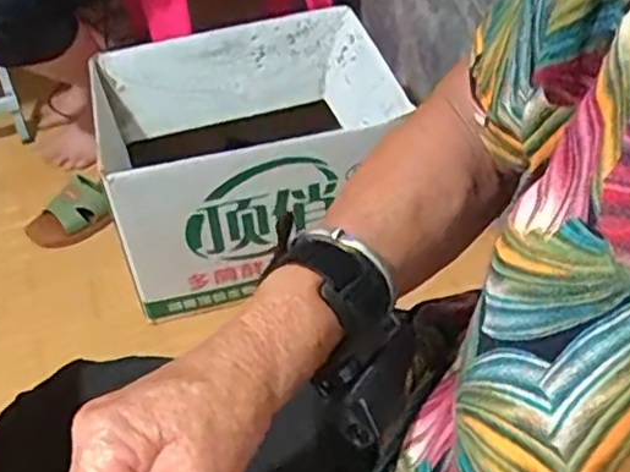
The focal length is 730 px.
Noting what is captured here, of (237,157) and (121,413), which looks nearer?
(121,413)

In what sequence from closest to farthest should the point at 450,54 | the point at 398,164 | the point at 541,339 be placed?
the point at 541,339 < the point at 398,164 < the point at 450,54

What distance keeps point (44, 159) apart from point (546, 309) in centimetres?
109.2

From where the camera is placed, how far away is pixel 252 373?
0.983 ft

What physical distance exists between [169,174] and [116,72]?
0.23 m

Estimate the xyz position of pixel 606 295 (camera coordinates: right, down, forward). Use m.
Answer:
(0.094, 0.019, 0.242)

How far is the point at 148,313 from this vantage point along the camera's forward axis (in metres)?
0.97

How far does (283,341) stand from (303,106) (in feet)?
2.63

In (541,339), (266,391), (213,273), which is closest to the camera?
(541,339)

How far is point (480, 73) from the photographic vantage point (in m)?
0.35

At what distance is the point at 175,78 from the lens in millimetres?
1007

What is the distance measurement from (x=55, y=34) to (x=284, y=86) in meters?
0.33

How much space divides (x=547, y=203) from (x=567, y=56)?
5.5 centimetres

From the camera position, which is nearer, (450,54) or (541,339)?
(541,339)

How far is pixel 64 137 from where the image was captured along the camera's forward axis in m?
1.24

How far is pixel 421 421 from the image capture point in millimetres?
385

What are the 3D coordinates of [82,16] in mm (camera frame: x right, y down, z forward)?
(-353, -333, 1098)

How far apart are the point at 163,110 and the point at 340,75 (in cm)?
25.0

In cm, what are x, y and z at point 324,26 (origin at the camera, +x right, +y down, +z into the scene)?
(1.3, -28.7, 100.7)

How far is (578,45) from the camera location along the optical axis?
274mm

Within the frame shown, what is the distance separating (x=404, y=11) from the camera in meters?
1.17

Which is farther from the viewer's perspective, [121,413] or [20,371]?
[20,371]

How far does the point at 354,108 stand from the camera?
96.5 centimetres
